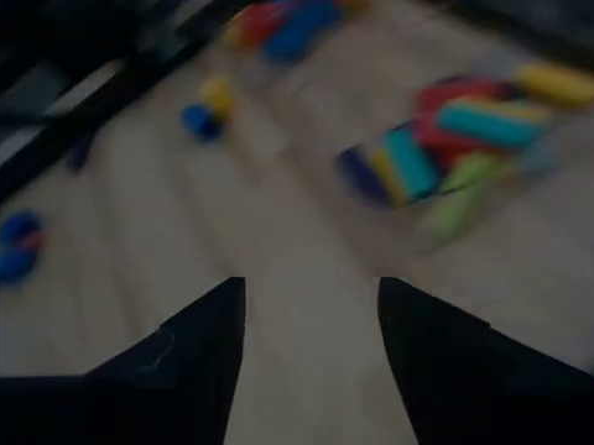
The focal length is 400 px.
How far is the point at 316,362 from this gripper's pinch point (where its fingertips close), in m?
0.258

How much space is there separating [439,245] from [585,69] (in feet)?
0.700

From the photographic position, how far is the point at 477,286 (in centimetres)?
32.9

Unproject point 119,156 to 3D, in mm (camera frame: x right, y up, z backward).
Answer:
(-275, 102, -608)

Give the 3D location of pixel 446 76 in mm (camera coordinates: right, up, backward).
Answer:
(163, 160, -447)

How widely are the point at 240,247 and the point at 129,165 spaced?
0.875 ft

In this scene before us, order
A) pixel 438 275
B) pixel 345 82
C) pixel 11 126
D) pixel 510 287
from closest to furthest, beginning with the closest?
pixel 510 287 < pixel 438 275 < pixel 345 82 < pixel 11 126

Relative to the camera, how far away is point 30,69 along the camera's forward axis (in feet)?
2.997

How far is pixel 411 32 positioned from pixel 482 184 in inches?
9.91

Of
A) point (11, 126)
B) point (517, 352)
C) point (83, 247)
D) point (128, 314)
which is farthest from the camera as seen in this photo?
point (11, 126)

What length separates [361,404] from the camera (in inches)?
12.48

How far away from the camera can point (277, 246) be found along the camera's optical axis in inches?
16.50

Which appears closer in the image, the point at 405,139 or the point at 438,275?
the point at 438,275

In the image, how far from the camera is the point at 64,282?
515 mm

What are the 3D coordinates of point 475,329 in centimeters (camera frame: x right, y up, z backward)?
(3.3, -2.0, -7.6)

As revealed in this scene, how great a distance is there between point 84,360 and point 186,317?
17.45 inches

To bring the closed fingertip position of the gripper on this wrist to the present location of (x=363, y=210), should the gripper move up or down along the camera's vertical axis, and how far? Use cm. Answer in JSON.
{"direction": "up", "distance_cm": 3.1}

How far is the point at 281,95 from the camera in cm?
53.5

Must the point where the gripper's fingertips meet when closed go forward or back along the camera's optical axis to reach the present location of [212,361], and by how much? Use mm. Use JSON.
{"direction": "back", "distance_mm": 38}

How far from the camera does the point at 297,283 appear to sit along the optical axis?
0.390 metres

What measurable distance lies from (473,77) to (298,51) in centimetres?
23.4

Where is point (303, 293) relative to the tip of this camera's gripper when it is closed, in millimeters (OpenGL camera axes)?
(0, -48, -273)

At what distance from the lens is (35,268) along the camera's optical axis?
1.811ft

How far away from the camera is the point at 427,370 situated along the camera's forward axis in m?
0.079

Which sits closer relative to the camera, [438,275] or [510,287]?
[510,287]

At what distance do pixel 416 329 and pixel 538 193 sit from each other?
32.3cm

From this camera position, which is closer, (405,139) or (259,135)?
(405,139)
